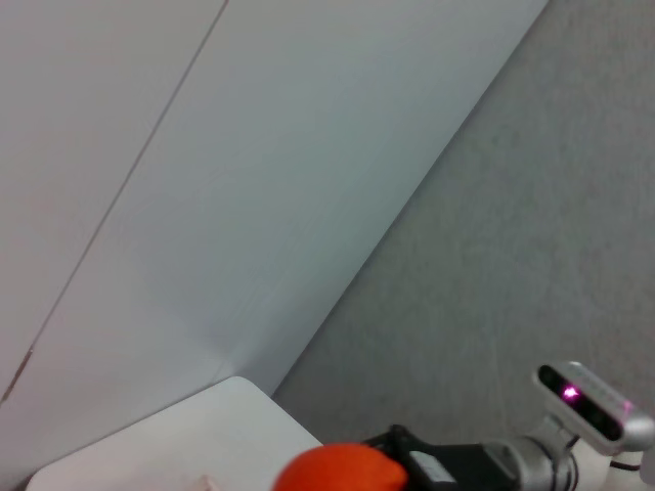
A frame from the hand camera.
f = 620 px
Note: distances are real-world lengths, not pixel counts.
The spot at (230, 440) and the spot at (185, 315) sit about 18.4 centimeters from each other.
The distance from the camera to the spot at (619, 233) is 92.7 centimeters.
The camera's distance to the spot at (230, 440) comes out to 70.0 centimeters.
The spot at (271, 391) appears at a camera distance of 113.3 centimeters.
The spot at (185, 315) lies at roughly 59.7 centimeters from the camera.
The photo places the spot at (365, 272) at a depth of 108.8 centimeters.
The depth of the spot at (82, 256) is 41.1 centimeters.
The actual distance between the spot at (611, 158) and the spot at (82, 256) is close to 78.7 centimeters.
